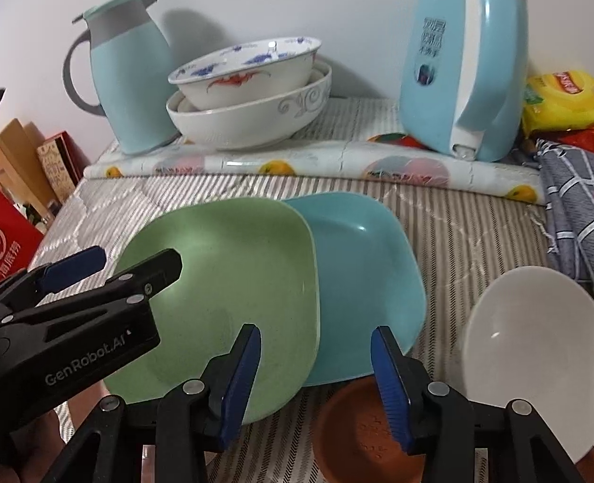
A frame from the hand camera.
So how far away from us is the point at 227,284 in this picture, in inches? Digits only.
7.3

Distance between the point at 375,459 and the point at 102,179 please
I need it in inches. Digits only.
18.5

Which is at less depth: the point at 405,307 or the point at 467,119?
point at 405,307

